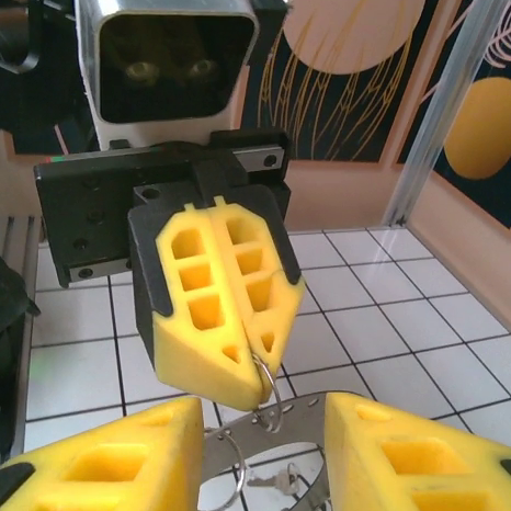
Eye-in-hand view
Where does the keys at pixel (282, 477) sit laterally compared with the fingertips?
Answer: 26 millimetres right to line up with the keys at pixel (282, 477).
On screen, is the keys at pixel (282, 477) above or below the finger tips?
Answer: The keys at pixel (282, 477) appears below the finger tips in the photo.
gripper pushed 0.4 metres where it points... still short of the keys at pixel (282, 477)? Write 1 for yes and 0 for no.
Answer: 0
